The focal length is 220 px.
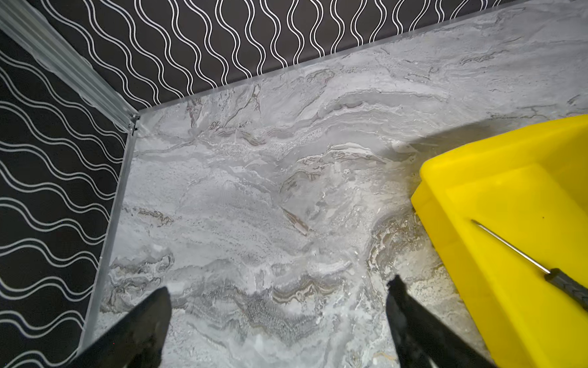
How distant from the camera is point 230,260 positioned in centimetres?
30.5

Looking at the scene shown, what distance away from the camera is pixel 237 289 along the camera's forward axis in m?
0.288

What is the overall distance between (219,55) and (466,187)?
18.45 inches

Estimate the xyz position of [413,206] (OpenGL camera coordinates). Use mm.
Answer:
(152, -26, -295)

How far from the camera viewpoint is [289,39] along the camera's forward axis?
441 millimetres

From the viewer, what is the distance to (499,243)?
26.8 centimetres

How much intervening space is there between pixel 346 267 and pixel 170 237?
0.852 feet

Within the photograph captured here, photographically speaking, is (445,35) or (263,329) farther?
(445,35)

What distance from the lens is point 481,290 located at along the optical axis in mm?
206

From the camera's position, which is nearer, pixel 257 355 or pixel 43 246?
pixel 257 355

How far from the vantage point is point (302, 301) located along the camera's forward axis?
272 mm

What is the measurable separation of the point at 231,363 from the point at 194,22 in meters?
0.494

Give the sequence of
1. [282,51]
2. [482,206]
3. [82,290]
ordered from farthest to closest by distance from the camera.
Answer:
1. [282,51]
2. [82,290]
3. [482,206]

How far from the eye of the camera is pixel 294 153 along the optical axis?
362 millimetres

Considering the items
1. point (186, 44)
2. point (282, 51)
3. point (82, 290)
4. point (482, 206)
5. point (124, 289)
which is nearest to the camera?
point (482, 206)

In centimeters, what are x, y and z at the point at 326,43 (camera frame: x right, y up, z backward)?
(6.6, 27.4, -46.2)

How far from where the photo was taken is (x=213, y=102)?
443mm

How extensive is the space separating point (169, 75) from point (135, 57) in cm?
6.3

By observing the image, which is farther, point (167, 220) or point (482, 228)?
point (167, 220)

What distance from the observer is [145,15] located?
36.1 cm

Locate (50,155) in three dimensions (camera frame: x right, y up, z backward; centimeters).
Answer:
(-38.8, 4.2, -33.0)

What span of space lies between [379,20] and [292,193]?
37.9 cm

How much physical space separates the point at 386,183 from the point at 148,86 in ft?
1.661
